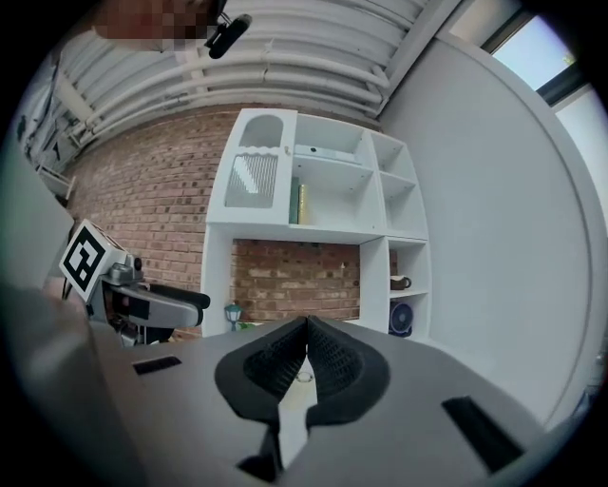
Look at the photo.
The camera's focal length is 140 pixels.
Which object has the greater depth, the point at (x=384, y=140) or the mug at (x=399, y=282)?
point at (x=384, y=140)
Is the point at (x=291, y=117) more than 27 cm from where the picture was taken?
Yes
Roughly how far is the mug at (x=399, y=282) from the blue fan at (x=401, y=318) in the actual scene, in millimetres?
180
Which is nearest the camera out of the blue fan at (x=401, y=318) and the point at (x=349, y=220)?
blue fan at (x=401, y=318)
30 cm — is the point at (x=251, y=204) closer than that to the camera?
No
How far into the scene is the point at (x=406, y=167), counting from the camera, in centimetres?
74.8
